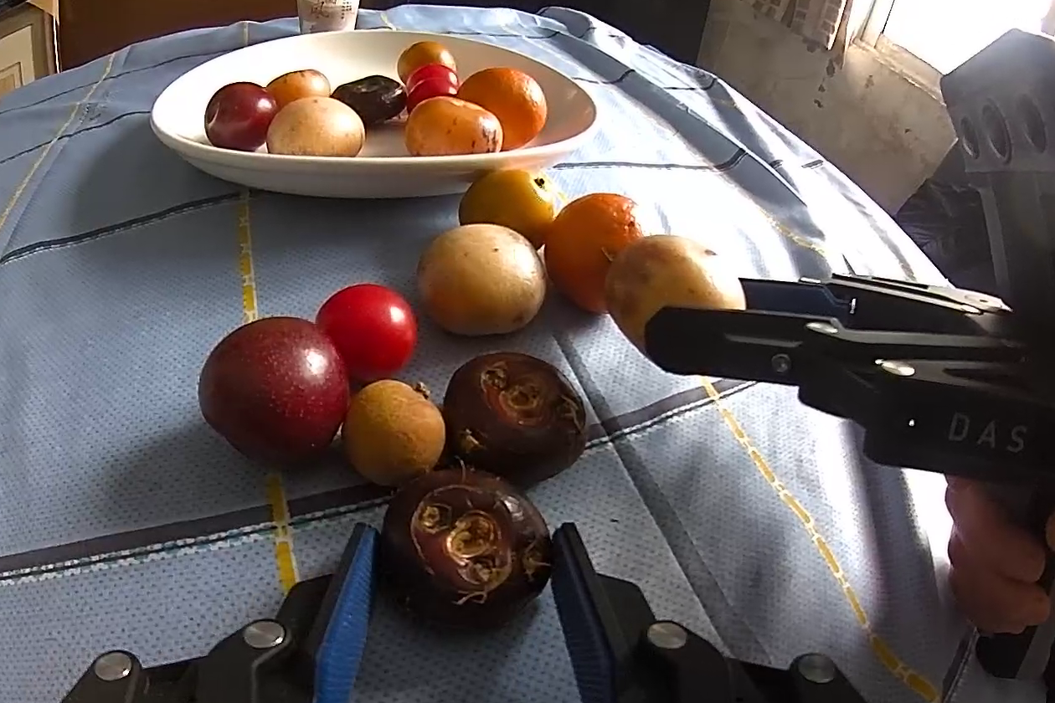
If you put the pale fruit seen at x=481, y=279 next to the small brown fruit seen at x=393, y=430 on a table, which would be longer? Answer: the pale fruit
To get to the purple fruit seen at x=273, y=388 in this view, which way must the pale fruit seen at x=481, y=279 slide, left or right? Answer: left
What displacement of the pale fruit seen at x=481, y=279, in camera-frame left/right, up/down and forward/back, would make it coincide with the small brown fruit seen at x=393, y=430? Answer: left by 23 mm / down by 47 mm / back by 31 mm
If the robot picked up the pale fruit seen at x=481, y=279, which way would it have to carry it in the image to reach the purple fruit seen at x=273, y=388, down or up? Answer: down
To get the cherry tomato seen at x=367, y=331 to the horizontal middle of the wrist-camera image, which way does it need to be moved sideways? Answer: right
